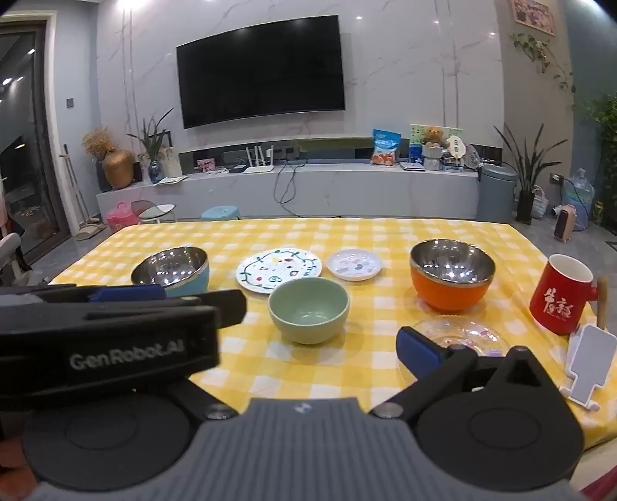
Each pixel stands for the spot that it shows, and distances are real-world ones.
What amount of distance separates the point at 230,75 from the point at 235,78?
0.166 feet

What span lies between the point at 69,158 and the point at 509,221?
3.489 metres

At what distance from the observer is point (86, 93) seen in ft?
6.171

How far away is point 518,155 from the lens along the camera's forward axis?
5.197 ft

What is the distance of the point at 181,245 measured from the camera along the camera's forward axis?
26.17 inches

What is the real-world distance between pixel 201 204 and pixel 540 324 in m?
2.121

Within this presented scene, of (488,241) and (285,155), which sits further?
(285,155)

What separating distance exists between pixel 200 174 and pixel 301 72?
1106 mm

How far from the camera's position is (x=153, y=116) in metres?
2.008

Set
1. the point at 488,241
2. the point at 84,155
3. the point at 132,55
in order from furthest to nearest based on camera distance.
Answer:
the point at 84,155, the point at 132,55, the point at 488,241

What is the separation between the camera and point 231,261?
570 millimetres

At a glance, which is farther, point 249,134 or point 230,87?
point 249,134

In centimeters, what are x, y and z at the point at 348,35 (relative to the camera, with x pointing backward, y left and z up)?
(-153.7, -30.3, 155.0)

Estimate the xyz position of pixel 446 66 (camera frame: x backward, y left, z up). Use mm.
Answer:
(-1515, -998, 1360)

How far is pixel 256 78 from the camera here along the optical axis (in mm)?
1711

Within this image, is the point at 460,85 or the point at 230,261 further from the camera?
the point at 460,85

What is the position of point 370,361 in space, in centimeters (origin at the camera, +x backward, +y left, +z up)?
(-32.1, -7.7, -12.0)

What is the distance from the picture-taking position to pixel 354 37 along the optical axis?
1539mm

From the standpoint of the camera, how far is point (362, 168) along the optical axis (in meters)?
1.808

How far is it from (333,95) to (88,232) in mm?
2293

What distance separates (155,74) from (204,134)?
0.765m

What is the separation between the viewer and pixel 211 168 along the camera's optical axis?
2.177 meters

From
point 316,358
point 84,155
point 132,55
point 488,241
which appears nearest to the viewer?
point 316,358
